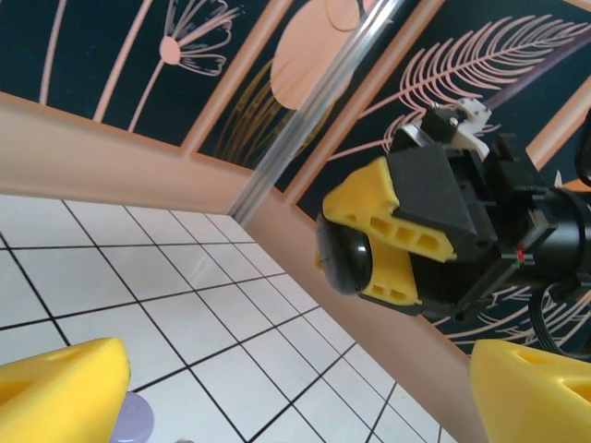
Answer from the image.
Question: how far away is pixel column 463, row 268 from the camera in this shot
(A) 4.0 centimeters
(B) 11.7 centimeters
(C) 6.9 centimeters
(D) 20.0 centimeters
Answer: (D) 20.0 centimeters

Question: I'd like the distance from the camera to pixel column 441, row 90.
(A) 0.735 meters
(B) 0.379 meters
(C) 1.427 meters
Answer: (A) 0.735 meters

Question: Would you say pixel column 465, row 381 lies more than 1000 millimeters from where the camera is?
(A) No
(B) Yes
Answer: (A) No

